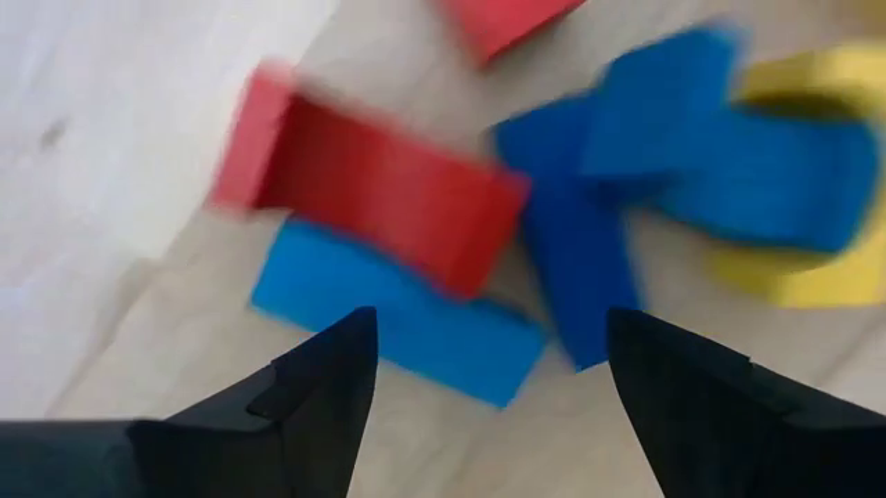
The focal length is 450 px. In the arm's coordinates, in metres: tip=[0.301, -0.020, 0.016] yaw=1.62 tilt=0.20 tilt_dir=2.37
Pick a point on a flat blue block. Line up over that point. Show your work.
Flat blue block: at (402, 325)
Spot straight below the gripper: (483, 322)
Error right in the image ≈ -0.020 m
Error up in the image ≈ 0.000 m
Image right, in the arm's axes = (cos(yaw), sin(yaw)) = (cos(1.62), sin(1.62)) = (-0.049, 0.999)
Image up, in the arm's axes = (-sin(yaw), cos(yaw)) = (-0.999, -0.049)
Move = error right × image right + error up × image up = -0.020 × (-0.049, 0.999) + 0.000 × (-0.999, -0.049) = (0.001, -0.020) m
Target = tip + move = (0.301, -0.020) + (0.001, -0.020) = (0.302, -0.040) m
Length of the move = √(0.001² + (-0.020)²) = 0.02002 m
Already lined up (within 0.02 m)? 0.02002 ≥ 0.02, so no
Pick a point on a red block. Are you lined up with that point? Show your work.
Red block: at (381, 187)
Spot straight below the gripper: (483, 322)
Error right in the image ≈ -0.024 m
Error up in the image ≈ 0.035 m
Image right, in the arm's axes = (cos(yaw), sin(yaw)) = (cos(1.62), sin(1.62)) = (-0.049, 0.999)
Image up, in the arm's axes = (-sin(yaw), cos(yaw)) = (-0.999, -0.049)
Move = error right × image right + error up × image up = -0.024 × (-0.049, 0.999) + 0.035 × (-0.999, -0.049) = (-0.034, -0.026) m
Target = tip + move = (0.301, -0.020) + (-0.034, -0.026) = (0.267, -0.046) m
Length of the move = √((-0.034)² + (-0.026)²) = 0.043 m
Lined up (within 0.02 m)? 0.043 ≥ 0.02, so no
